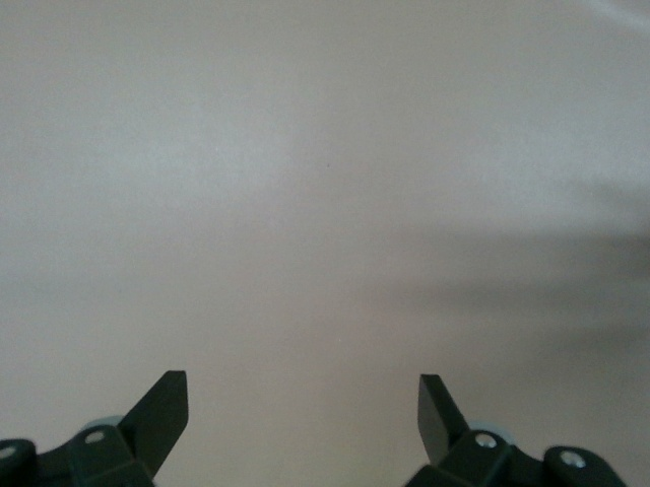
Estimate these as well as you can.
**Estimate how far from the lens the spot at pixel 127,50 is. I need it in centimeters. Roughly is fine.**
57 centimeters

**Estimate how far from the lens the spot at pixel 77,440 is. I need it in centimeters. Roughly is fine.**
11 centimeters

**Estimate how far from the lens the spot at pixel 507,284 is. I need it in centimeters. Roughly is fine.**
61 centimeters

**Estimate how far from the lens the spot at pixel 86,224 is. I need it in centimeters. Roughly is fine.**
60 centimeters

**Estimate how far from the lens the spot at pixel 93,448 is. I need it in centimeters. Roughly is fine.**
10 centimeters

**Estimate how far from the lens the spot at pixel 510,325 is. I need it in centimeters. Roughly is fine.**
61 centimeters

